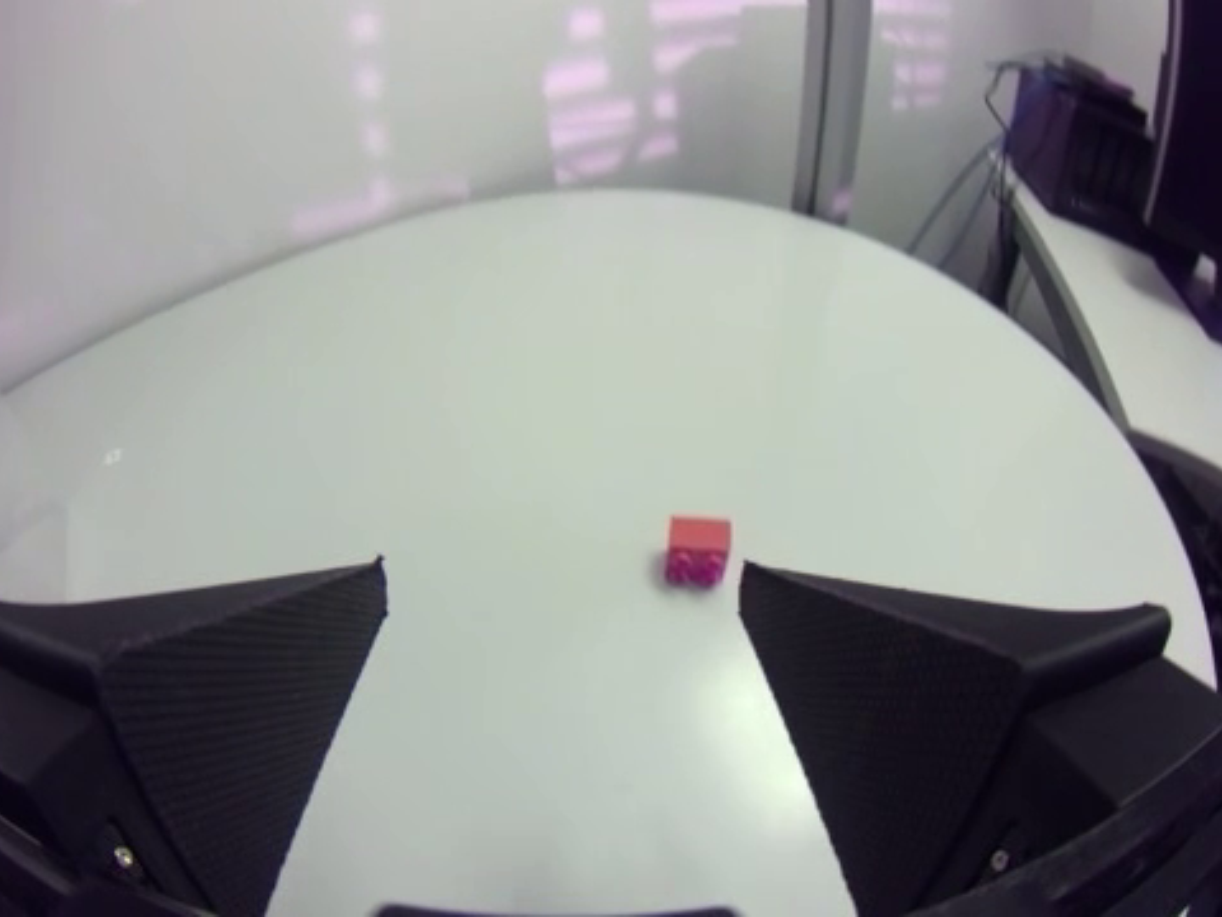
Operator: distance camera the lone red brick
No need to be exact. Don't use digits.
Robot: eleven inches
